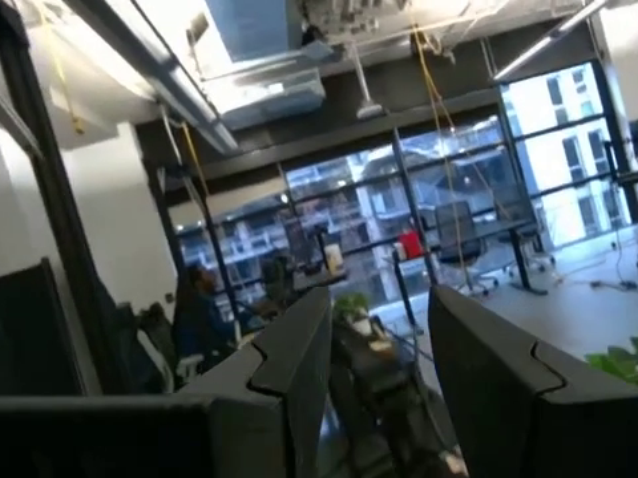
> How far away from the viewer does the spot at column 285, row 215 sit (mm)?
5279 millimetres
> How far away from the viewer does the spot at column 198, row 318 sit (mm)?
2645 millimetres
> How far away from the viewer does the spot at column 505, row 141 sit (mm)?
5041 millimetres
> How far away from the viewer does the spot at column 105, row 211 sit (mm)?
4798 millimetres
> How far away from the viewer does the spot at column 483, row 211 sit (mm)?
5080 millimetres
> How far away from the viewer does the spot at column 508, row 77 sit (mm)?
4987 millimetres
